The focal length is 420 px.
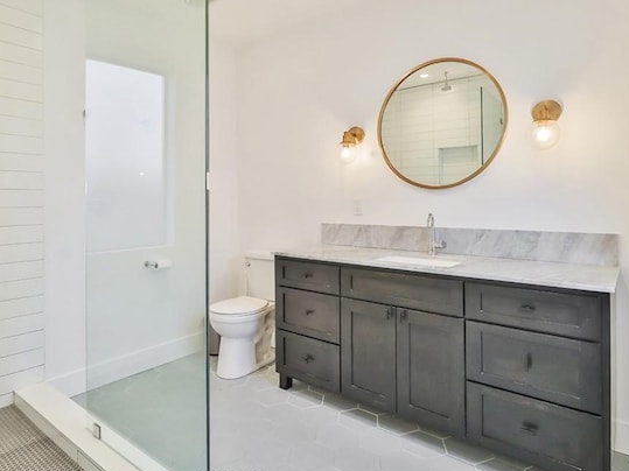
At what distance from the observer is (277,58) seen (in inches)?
127

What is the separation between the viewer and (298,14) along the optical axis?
2.91 metres

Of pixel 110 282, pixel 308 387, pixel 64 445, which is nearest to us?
pixel 64 445

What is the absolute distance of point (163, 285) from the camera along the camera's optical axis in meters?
2.01

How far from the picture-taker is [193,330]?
1669 millimetres

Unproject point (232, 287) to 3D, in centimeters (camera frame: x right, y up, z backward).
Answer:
(-69, -44, -350)

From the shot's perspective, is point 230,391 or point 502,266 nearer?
point 502,266

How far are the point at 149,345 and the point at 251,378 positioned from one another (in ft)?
2.72

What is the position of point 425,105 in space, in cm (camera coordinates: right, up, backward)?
(66, 78, -253)

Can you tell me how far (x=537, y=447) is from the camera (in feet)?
5.53

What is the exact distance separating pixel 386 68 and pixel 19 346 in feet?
9.02

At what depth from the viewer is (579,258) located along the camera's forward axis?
6.77ft

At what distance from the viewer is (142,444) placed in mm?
1717

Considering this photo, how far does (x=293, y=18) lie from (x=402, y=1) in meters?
0.79

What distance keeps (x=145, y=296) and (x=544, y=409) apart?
1863mm

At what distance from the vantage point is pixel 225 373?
269 cm

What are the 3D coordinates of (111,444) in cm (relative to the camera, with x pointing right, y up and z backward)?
(-87, -90, -175)

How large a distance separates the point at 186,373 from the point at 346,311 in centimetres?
91

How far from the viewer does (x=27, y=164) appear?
2309 mm

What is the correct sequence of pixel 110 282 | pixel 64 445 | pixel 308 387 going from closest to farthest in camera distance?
pixel 64 445
pixel 110 282
pixel 308 387

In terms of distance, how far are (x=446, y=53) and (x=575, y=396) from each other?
6.16 feet

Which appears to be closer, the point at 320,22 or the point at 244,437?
the point at 244,437
